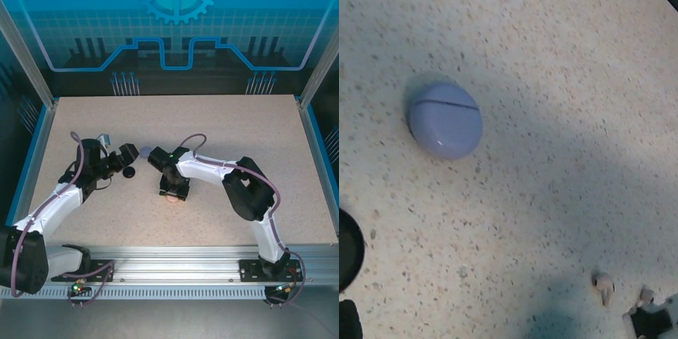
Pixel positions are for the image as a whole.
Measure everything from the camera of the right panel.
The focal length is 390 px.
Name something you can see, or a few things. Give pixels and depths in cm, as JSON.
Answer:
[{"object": "lilac case", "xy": [444, 120], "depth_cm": 24.1}]

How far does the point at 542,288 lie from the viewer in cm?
29.4

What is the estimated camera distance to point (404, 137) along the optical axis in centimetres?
24.4

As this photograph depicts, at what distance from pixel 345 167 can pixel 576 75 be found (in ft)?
0.78

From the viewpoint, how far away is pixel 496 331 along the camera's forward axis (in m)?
0.26

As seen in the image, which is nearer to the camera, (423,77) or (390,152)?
(390,152)

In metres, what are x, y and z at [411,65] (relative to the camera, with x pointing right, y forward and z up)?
(-0.062, 0.257, 0.067)

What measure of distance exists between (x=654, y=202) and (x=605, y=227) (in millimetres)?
103

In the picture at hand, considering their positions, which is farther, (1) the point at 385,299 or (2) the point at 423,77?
(2) the point at 423,77

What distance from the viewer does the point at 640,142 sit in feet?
1.41

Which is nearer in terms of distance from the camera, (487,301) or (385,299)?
(385,299)

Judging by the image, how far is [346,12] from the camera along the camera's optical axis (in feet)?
0.77

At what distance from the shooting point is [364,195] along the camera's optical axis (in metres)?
0.22

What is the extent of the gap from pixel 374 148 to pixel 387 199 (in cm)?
3.0

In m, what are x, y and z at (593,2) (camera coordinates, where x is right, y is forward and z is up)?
(0.093, 0.418, 0.182)

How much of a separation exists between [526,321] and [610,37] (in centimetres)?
31.8

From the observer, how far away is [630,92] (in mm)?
437

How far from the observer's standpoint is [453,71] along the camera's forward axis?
278mm
